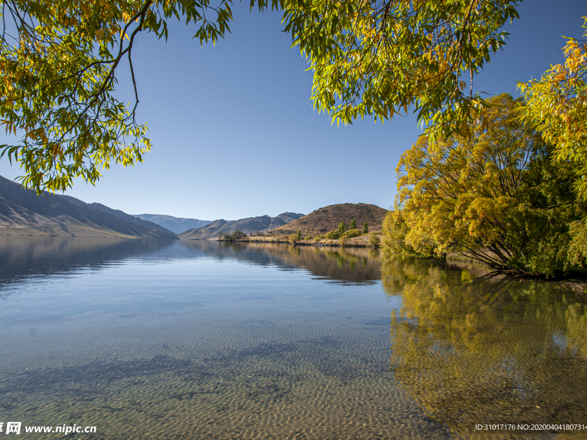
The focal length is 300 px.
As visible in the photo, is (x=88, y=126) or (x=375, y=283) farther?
(x=375, y=283)

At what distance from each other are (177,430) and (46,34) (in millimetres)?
6267

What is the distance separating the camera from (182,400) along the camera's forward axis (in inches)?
184

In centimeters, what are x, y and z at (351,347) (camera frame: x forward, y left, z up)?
(719, -139, -306)

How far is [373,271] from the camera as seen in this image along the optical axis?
26.0m

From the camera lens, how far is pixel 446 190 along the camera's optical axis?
2197 centimetres

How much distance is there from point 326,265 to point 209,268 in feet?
40.8

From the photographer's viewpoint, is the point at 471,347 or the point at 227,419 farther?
the point at 471,347

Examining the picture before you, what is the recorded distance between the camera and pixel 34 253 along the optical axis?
40.4 metres

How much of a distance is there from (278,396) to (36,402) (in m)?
3.69

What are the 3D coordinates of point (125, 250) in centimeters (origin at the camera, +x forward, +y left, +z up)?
(6061, 3425, -621)

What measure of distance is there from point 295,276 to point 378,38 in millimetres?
19572

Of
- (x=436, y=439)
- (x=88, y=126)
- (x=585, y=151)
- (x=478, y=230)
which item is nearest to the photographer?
(x=436, y=439)

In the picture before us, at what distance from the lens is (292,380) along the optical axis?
17.9ft

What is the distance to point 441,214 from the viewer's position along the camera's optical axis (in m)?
20.3

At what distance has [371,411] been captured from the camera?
444 cm

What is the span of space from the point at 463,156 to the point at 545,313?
13.7m

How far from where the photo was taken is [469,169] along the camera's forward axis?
20527 mm

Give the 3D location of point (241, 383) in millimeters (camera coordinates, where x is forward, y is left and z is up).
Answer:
(5284, 919, -2893)

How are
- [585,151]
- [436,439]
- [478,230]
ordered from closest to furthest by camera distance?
[436,439], [585,151], [478,230]

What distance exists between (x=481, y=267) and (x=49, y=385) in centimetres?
3019

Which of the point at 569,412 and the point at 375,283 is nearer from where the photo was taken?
the point at 569,412

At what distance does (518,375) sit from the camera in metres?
5.61
